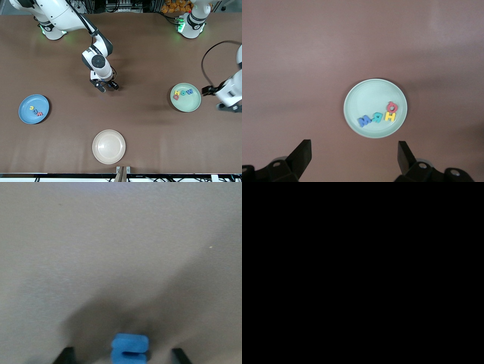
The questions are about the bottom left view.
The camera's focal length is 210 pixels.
The gap from the gripper tips to the blue letter @ (128, 359) is around 2.6 centimetres.
